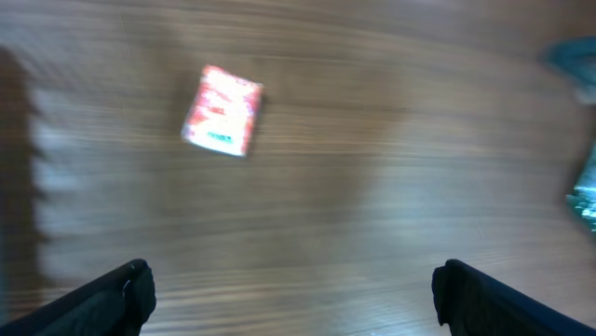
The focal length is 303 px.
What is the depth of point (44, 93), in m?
0.262
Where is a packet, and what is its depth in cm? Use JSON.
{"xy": [222, 111], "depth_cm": 28.0}
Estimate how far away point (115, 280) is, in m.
0.078
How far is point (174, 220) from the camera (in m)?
0.286
